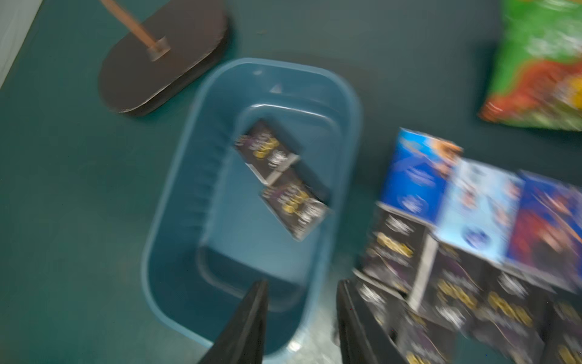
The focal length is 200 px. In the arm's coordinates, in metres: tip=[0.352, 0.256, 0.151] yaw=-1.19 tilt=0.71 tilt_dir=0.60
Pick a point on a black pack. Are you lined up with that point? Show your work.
Black pack: pixel (391, 259)
Going straight down, the gripper lands at: (317, 258)
Gap right in the picture ≈ 0.072 m
Gap up in the picture ≈ 0.002 m
Picture right, in the arm's axes = (cos(yaw), sin(yaw)) = (cos(-1.19), sin(-1.19)) = (0.372, -0.928)
Picture up, in the arm's axes = (-sin(yaw), cos(yaw)) = (0.928, 0.372)
Move = gap right × picture right + gap up × picture up = 0.072 × (0.372, -0.928) + 0.002 × (0.928, 0.372) = (0.029, -0.066) m
Goal = tip + move = (0.352, 0.256) + (0.029, -0.066) = (0.381, 0.190) m
Length of the move = √(0.029² + (-0.066)²) = 0.072 m
Lined up (within 0.02 m)? 0.072 ≥ 0.02, so no
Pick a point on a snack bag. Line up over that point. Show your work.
Snack bag: pixel (534, 97)
Going straight down, the gripper lands at: (317, 258)
Gap right in the picture ≈ 0.210 m
Gap up in the picture ≈ 0.141 m
Picture right, in the arm's axes = (cos(yaw), sin(yaw)) = (cos(-1.19), sin(-1.19)) = (0.372, -0.928)
Picture up, in the arm's axes = (-sin(yaw), cos(yaw)) = (0.928, 0.372)
Move = gap right × picture right + gap up × picture up = 0.210 × (0.372, -0.928) + 0.141 × (0.928, 0.372) = (0.209, -0.142) m
Goal = tip + move = (0.352, 0.256) + (0.209, -0.142) = (0.561, 0.114) m
Length of the move = √(0.209² + (-0.142)²) = 0.253 m
Already lined up (within 0.02 m)? 0.253 ≥ 0.02, so no
